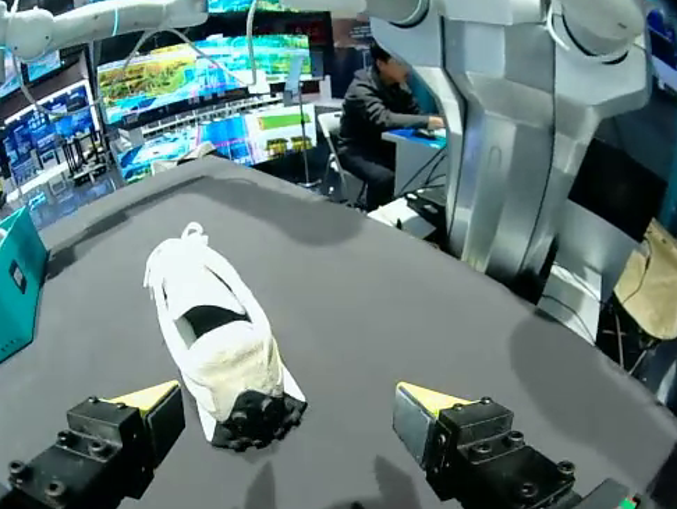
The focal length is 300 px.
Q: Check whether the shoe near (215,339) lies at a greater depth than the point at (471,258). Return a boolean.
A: false
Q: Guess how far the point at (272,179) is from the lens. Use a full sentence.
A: The point at (272,179) lies at roughly 68.9 centimeters from the camera.
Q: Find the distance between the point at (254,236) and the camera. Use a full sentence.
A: Relative to the camera, the point at (254,236) sits at a depth of 47.2 centimeters.
